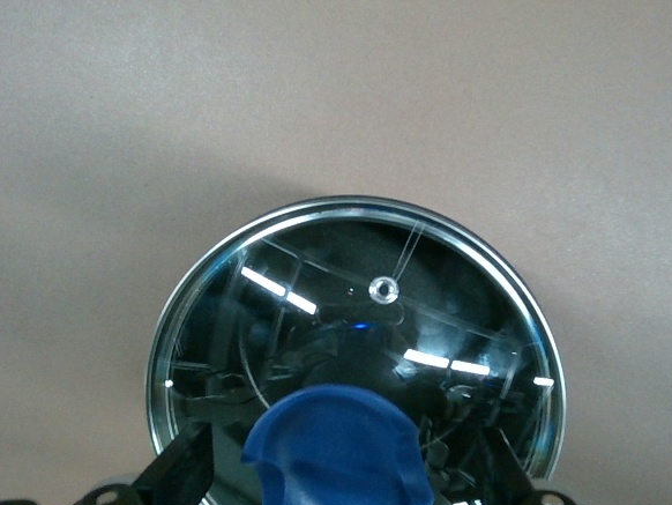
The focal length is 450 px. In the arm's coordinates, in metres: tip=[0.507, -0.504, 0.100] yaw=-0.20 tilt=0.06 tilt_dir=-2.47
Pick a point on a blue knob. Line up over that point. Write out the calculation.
Blue knob: pixel (338, 469)
Spot straight below the gripper: (345, 451)
Offset right in the picture ≈ 0.001 m
Offset up in the picture ≈ 0.009 m, ignoring height (the point only appears below the landing spot because of the viewpoint)
Picture right, in the arm's axes = (cos(yaw), sin(yaw)) = (cos(-0.20), sin(-0.20)) = (0.980, -0.199)
Picture up, in the arm's axes = (-sin(yaw), cos(yaw)) = (0.199, 0.980)
Move = offset right × picture right + offset up × picture up = 0.001 × (0.980, -0.199) + 0.009 × (0.199, 0.980) = (0.003, 0.009) m
Goal = tip + move = (0.507, -0.504) + (0.003, 0.009) = (0.510, -0.495) m
Distance to move = √(0.003² + 0.009²) = 0.009 m
Lined up before moving (within 0.02 m)? 0.009 < 0.02, so yes
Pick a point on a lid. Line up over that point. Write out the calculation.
Lid: pixel (346, 312)
Spot straight below the gripper: (345, 451)
Offset right in the picture ≈ -0.002 m
Offset up in the picture ≈ 0.042 m
Picture right, in the arm's axes = (cos(yaw), sin(yaw)) = (cos(-0.20), sin(-0.20)) = (0.980, -0.199)
Picture up, in the arm's axes = (-sin(yaw), cos(yaw)) = (0.199, 0.980)
Move = offset right × picture right + offset up × picture up = -0.002 × (0.980, -0.199) + 0.042 × (0.199, 0.980) = (0.006, 0.042) m
Goal = tip + move = (0.507, -0.504) + (0.006, 0.042) = (0.513, -0.462) m
Distance to move = √(0.006² + 0.042²) = 0.042 m
Lined up before moving (within 0.02 m)? 0.042 ≥ 0.02, so no
